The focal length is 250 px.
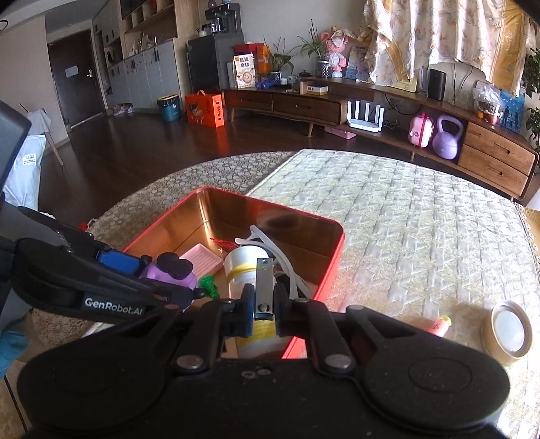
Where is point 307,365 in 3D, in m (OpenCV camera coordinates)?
(0.011, 0.033, 0.056)

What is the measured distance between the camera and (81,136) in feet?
9.786

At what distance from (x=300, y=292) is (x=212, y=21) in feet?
8.806

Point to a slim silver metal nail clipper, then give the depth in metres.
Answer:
[264,287], 0.126 metres

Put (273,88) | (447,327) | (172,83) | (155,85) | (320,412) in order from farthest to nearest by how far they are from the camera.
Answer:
(155,85) → (172,83) → (273,88) → (447,327) → (320,412)

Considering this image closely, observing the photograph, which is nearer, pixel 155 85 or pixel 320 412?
pixel 320 412

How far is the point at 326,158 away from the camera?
18.52 inches

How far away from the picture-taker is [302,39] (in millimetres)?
1590

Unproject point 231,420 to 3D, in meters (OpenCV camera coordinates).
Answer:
(-0.006, 0.037, 0.038)

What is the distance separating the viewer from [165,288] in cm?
16.3

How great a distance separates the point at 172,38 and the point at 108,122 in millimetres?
2038

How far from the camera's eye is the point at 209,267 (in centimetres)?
26.1

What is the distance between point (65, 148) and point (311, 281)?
4016 mm

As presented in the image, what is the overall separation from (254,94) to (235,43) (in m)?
0.658

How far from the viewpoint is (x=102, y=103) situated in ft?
12.208

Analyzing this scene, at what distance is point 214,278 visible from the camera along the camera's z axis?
258 millimetres

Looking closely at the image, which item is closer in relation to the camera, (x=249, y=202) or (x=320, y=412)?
(x=320, y=412)

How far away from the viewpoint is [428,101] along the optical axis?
3.790 feet

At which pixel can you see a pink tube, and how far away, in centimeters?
[439, 326], 18.5 centimeters
